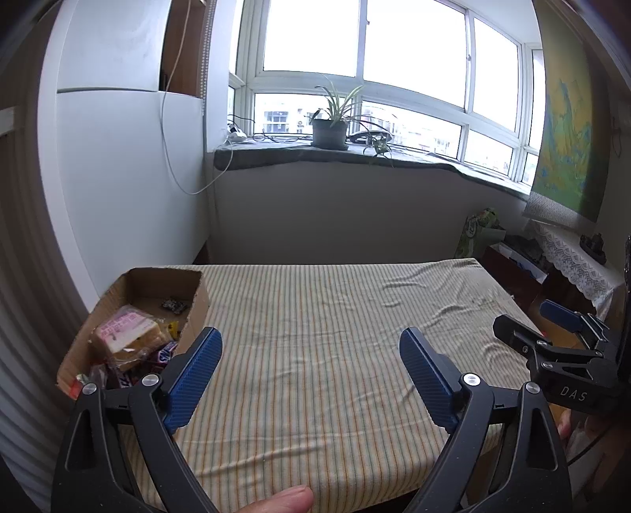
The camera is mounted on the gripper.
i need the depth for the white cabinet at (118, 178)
0.302 m
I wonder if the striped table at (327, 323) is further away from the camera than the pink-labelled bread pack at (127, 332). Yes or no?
Yes
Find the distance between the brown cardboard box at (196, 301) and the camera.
0.305 m
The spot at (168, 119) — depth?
0.434 m
